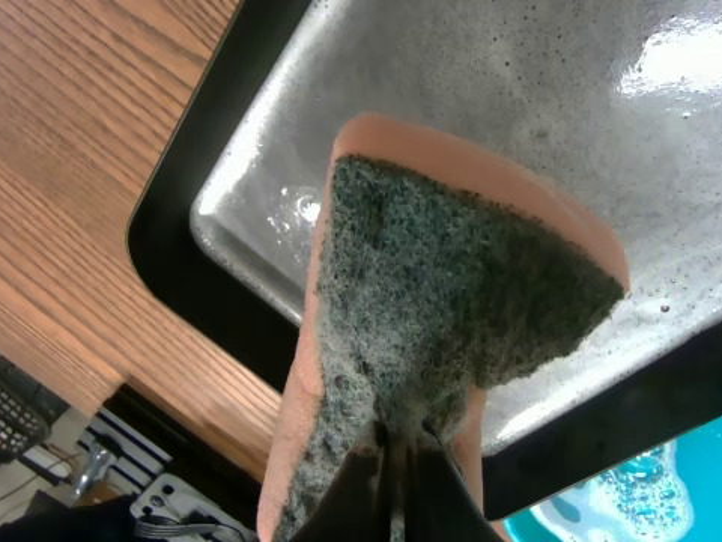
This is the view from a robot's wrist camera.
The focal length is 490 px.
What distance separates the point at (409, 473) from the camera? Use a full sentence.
The camera is separated from the point at (409, 473) by 72 millimetres.
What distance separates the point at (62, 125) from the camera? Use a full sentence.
The camera is separated from the point at (62, 125) by 225 millimetres.
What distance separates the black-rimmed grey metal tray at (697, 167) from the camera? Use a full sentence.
The camera is separated from the black-rimmed grey metal tray at (697, 167) by 144 millimetres.
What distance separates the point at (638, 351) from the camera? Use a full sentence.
The camera is separated from the point at (638, 351) by 178 millimetres.
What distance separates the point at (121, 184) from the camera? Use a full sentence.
The camera is separated from the point at (121, 184) by 230 millimetres.
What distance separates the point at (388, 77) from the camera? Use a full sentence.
The camera is separated from the point at (388, 77) by 162 millimetres.
